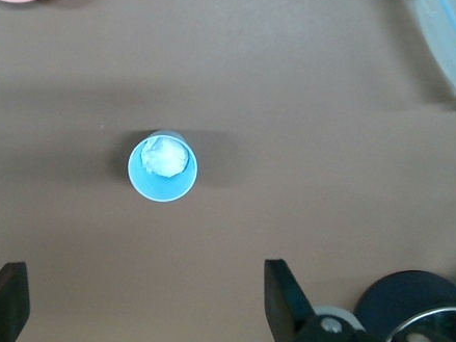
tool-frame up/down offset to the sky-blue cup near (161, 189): Down by 0.067 meters.
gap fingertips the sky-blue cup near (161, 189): 0.339 meters.
